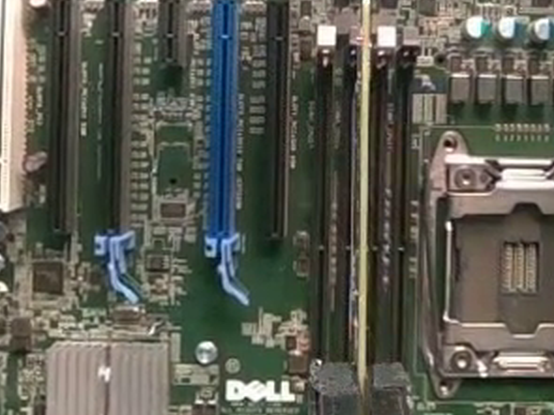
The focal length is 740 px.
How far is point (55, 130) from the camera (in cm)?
27.8
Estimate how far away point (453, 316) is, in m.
0.286
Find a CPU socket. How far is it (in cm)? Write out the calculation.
Location: (515, 265)
Edge pixels: (519, 158), (519, 378)
Size in the image = 378 - 158 = 220 px
Real size ≈ 8.5 cm
Distance from the camera = focal length × real size / size in the image = 740 × 8.5 / 220 = 28.6 cm
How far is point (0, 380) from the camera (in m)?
0.285
